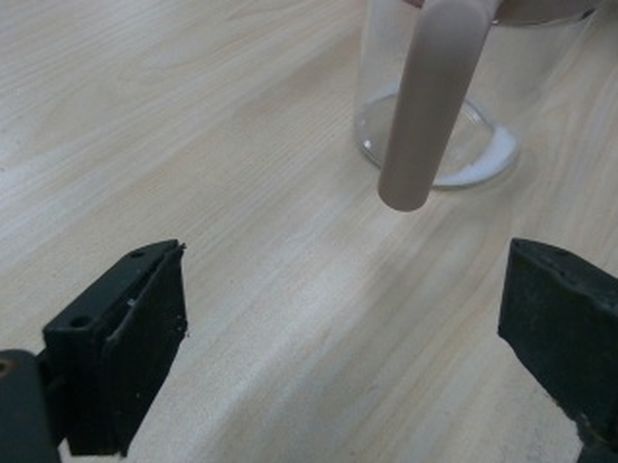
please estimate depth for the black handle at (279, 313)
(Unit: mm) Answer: I don't see any black handle in this image.
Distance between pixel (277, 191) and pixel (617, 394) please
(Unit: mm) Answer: Straight line: 142 mm.
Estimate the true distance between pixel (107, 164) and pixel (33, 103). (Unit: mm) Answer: Around 67 mm.
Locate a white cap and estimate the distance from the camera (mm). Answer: I can't see the white cap here.
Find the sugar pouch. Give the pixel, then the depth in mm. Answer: This photo doesn't show any sugar pouch.
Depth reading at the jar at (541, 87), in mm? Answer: It's about 158 mm away.
